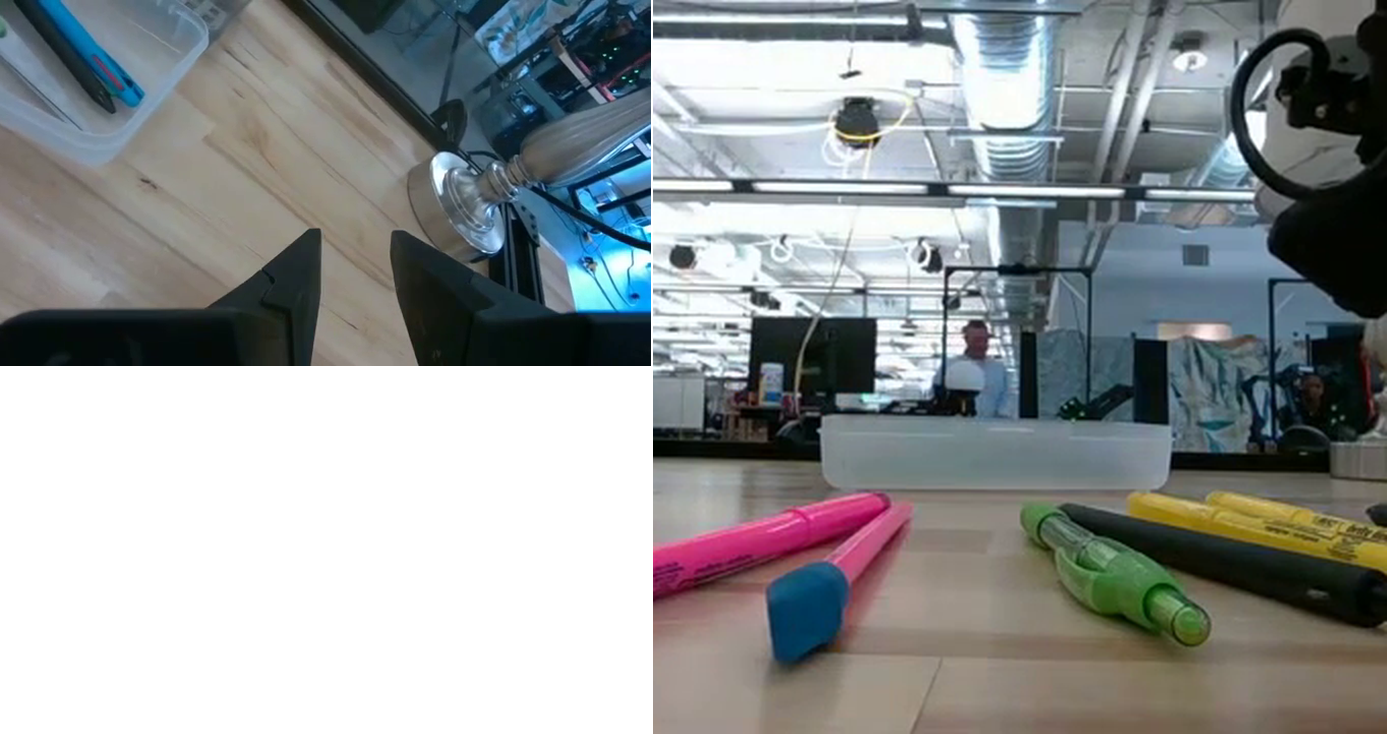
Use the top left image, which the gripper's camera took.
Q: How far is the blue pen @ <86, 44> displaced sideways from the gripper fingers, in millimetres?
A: Left: 159mm
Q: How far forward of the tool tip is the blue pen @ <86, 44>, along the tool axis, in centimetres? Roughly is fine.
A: 12cm
